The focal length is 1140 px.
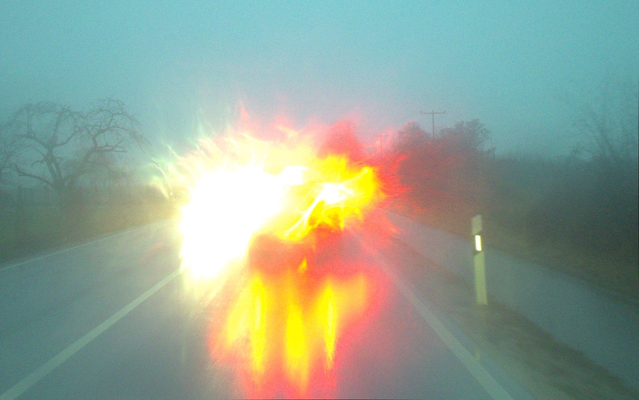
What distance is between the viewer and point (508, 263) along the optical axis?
13.9m

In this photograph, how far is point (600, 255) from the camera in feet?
78.2

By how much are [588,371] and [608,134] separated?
14998 mm

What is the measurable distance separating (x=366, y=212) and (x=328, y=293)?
5.16 ft

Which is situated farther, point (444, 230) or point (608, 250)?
point (608, 250)

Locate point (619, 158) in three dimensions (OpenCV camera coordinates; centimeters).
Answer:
(634, -78, 2392)

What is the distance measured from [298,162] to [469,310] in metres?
7.63

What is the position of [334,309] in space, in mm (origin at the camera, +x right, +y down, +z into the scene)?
(308, 2010, 20355)

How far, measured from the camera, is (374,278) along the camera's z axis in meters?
20.3

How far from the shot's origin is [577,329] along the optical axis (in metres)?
12.6

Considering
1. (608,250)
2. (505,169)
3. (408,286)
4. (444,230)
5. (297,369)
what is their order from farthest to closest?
(505,169), (608,250), (297,369), (408,286), (444,230)

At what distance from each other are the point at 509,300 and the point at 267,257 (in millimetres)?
7228

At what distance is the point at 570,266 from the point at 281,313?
6.05m

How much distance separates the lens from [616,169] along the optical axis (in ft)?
77.7

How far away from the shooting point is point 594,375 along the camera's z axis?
948 cm

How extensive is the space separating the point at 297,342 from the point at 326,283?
118 centimetres

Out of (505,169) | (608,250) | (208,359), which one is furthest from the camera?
(505,169)

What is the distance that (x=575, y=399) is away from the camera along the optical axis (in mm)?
8169

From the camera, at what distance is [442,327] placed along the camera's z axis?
38.6ft

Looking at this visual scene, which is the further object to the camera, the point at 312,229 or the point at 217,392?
the point at 312,229

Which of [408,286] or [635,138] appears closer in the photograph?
[408,286]

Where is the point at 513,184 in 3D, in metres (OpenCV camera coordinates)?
(6.56, -0.39, 38.25)

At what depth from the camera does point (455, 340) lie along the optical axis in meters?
10.7
